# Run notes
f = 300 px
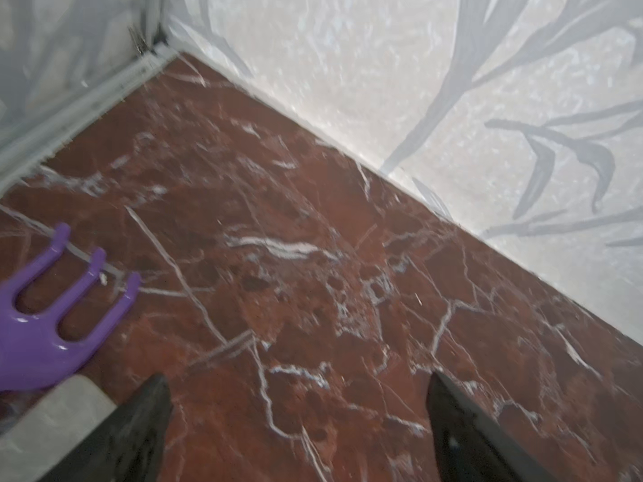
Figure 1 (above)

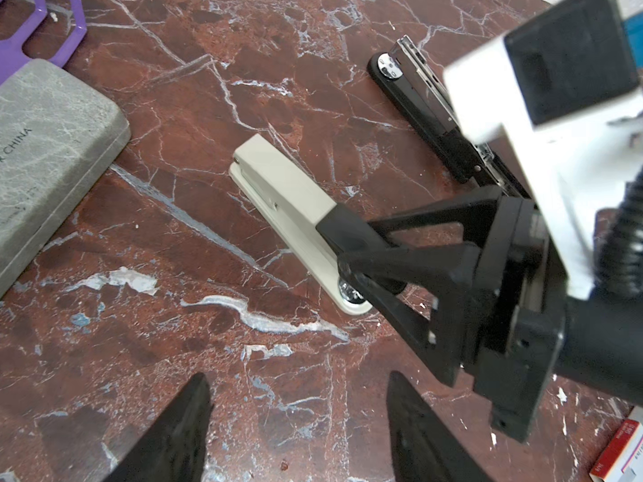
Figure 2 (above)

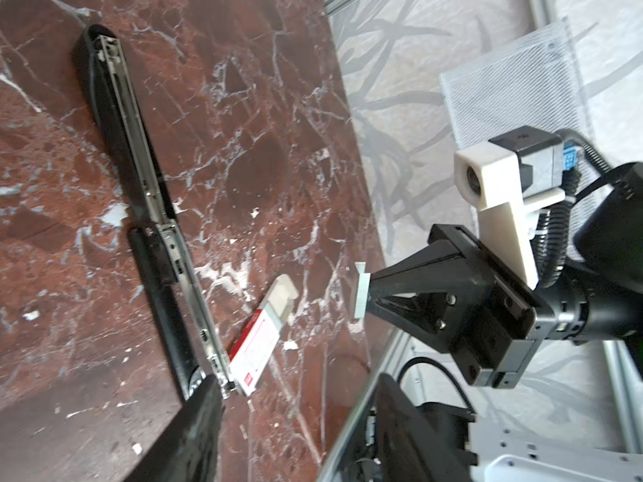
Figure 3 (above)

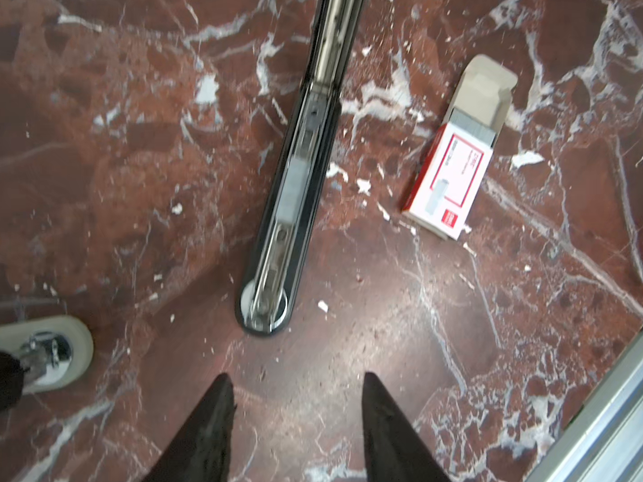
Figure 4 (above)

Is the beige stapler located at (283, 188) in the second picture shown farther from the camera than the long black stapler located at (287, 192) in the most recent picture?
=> yep
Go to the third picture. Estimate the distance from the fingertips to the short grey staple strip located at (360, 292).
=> about 12.2 centimeters
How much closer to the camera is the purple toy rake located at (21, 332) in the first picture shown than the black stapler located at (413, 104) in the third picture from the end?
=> 11.8 centimeters
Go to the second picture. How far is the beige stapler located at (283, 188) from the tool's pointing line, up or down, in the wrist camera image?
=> up 1.3 centimeters
